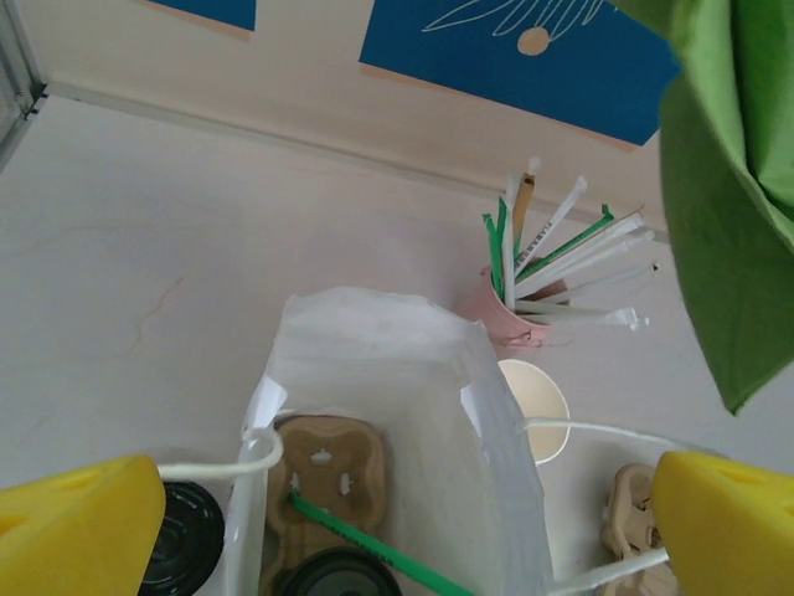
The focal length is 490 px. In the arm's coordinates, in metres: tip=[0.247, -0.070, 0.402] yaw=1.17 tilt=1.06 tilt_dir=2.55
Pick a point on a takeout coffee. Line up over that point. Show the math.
Takeout coffee: at (335, 574)
Going straight down, the gripper lands at: (260, 579)
Offset right in the picture ≈ 0.042 m
Offset up in the picture ≈ -0.001 m
Picture right, in the arm's axes = (cos(yaw), sin(yaw)) = (cos(1.17), sin(1.17)) = (0.390, 0.921)
Picture up, in the arm's axes = (-sin(yaw), cos(yaw)) = (-0.921, 0.390)
Move = offset right * picture right + offset up * picture up = 0.042 * (0.390, 0.921) + (-0.001) * (-0.921, 0.390) = (0.017, 0.038) m
Target = tip + move = (0.247, -0.070) + (0.017, 0.038) = (0.264, -0.032) m
Distance to move = sqrt(0.017^2 + 0.038^2) = 0.042 m
Lined up before moving (within 0.02 m)? 0.042 >= 0.02, so no
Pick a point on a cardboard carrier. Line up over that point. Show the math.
Cardboard carrier: at (325, 466)
Going straight down, the gripper lands at: (260, 579)
Offset right in the picture ≈ 0.049 m
Offset up in the picture ≈ 0.097 m
Picture right, in the arm's axes = (cos(yaw), sin(yaw)) = (cos(1.17), sin(1.17)) = (0.390, 0.921)
Picture up, in the arm's axes = (-sin(yaw), cos(yaw)) = (-0.921, 0.390)
Move = offset right * picture right + offset up * picture up = 0.049 * (0.390, 0.921) + 0.097 * (-0.921, 0.390) = (-0.070, 0.083) m
Target = tip + move = (0.247, -0.070) + (-0.070, 0.083) = (0.177, 0.013) m
Distance to move = sqrt((-0.070)^2 + 0.083^2) = 0.109 m
Lined up before moving (within 0.02 m)? 0.109 >= 0.02, so no
